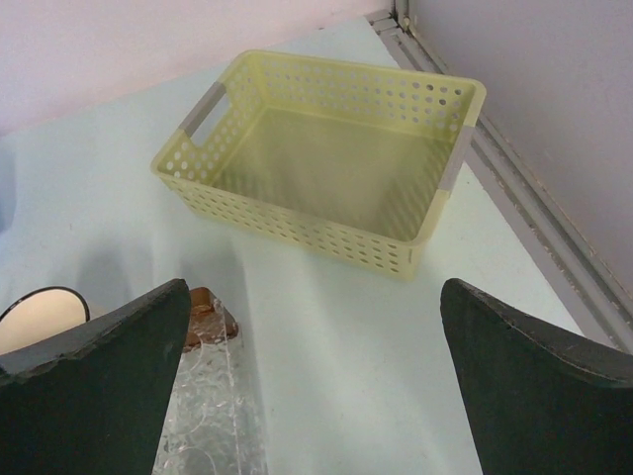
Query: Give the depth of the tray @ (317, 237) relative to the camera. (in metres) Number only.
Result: 0.396
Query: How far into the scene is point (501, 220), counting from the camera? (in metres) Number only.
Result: 0.417
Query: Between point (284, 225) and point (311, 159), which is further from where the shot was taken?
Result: point (311, 159)
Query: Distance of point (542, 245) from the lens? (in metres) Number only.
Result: 0.411
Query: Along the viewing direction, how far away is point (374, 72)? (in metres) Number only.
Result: 0.462
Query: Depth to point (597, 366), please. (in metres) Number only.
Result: 0.074
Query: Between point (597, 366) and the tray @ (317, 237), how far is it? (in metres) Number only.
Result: 0.326
